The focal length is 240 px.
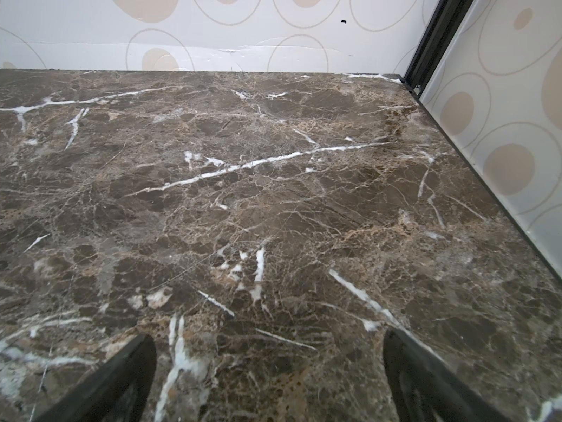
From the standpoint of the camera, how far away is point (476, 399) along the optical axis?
0.065 m

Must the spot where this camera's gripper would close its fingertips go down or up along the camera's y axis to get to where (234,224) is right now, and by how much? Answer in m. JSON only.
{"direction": "up", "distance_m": 0.039}

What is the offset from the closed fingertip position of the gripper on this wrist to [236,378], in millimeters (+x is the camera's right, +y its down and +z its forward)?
(-21, 42, 43)

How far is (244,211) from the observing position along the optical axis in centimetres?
20.5

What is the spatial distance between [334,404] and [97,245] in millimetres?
193

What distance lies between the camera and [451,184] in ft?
0.808

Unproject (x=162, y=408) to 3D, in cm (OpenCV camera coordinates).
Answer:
(-6.5, 10.1, 12.7)

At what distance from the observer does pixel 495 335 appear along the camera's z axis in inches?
6.52

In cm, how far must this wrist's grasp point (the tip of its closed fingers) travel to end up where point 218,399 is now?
6.8

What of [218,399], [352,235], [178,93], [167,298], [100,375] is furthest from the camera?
[178,93]

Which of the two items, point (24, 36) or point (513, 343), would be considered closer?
point (513, 343)

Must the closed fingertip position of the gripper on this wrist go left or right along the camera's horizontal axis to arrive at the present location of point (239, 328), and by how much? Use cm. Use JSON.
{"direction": "left", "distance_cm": 2.2}

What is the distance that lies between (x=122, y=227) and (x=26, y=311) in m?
0.073

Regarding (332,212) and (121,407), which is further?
(332,212)

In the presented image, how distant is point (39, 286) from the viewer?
0.508ft

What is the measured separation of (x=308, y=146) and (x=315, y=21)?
21.8cm

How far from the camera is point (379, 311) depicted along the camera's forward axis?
167 mm

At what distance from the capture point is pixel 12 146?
0.741 feet

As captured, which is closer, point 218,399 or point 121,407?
point 121,407

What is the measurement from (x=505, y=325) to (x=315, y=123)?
0.782 ft

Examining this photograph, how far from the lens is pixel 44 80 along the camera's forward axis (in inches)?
11.70

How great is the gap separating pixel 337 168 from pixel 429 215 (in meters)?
0.092

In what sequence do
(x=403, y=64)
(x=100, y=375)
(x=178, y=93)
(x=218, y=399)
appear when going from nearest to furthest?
(x=100, y=375)
(x=218, y=399)
(x=178, y=93)
(x=403, y=64)

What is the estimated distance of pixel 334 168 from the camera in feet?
0.804

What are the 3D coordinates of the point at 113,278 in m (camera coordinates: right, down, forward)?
(-0.120, 0.045, 0.163)

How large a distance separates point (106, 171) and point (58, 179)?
0.040 meters

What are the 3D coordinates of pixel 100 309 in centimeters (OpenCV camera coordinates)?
(-11.9, 6.1, 15.1)
